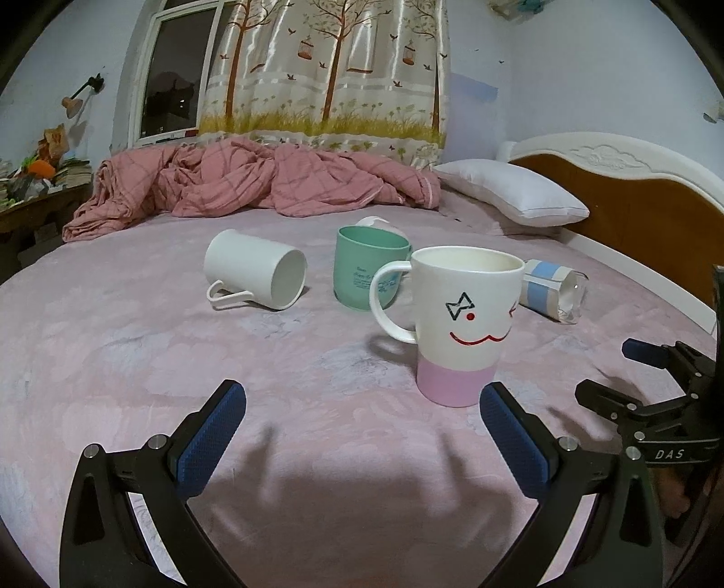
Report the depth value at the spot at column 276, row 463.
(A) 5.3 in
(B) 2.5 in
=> A
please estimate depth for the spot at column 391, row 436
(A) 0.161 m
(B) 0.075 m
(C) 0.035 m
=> A
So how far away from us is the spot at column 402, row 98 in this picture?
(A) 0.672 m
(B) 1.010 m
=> B
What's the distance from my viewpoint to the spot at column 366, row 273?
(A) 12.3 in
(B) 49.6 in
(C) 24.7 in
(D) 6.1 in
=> A
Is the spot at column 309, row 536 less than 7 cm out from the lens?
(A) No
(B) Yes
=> A
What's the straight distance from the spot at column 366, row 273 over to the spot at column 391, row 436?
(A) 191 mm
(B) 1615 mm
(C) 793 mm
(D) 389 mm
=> A
